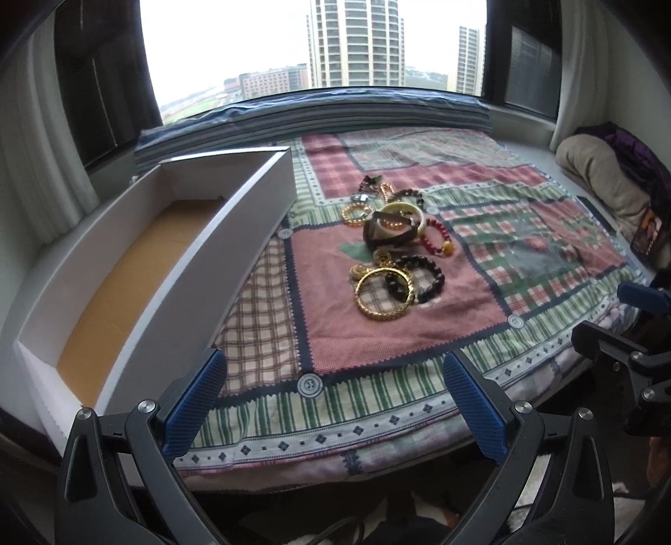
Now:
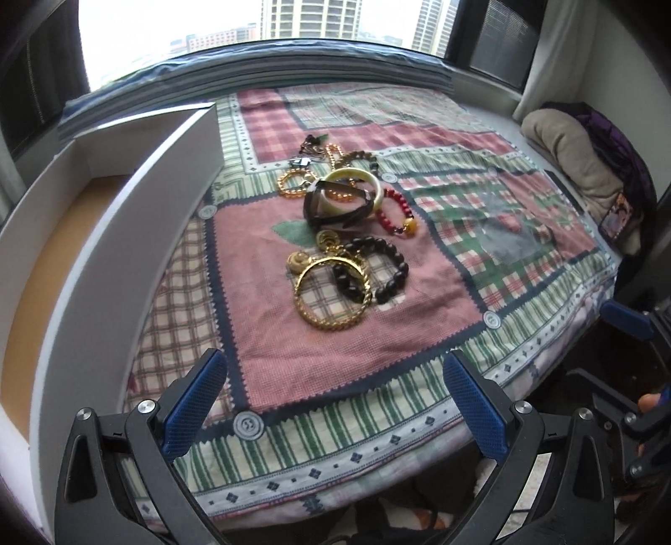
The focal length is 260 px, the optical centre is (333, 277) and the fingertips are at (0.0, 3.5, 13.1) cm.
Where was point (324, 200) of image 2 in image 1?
[379, 228]
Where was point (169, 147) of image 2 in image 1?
[254, 184]
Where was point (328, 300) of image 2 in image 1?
[380, 299]
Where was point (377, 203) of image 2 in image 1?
[421, 230]
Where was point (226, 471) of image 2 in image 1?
[284, 421]
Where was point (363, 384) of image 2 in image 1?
[404, 359]
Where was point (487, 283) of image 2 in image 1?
[512, 292]
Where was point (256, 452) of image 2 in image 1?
[312, 408]
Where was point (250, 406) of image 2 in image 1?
[314, 369]
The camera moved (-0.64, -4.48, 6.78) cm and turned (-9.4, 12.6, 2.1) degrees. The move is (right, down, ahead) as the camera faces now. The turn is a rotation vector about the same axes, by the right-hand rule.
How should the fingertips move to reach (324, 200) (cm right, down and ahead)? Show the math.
In image 1: (379, 228)
Lens distortion: small
Corrected for the turn = (379, 228) rotated by (9.4, -12.6, -2.1) degrees = (319, 182)
Shift in y = 182 − 200 = -18 px
Pixels from centre = 182 − 277 = -95 px
Depth = (focal length × move down − pixels from centre × move ahead) ÷ shift = (260 × (-4.48) − (-95) × 6.78) ÷ (-18) = (-1164.8 − (-644.1)) ÷ (-18) = -520.7 ÷ (-18) = 28.9 cm
Right of the camera ≈ -1.0 cm
Down from the camera ≈ -8.9 cm
Offset = (right, down, depth) − fingertips = (-1.0, -8.9, 28.9) − (0.0, 3.5, 13.1) = (-1.0, -12.4, 15.8) cm
Between the fingers? no
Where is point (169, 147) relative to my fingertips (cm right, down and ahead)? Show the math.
In image 1: (254, 184)
Lens distortion: too large to triangulate
Estimated depth ≈ 18.9 cm
Right of the camera ≈ -15.7 cm
Down from the camera ≈ -12.5 cm
Offset = (right, down, depth) − fingertips = (-15.7, -12.5, 18.9) − (0.0, 3.5, 13.1) = (-15.7, -16.0, 5.8) cm
Between the fingers? no
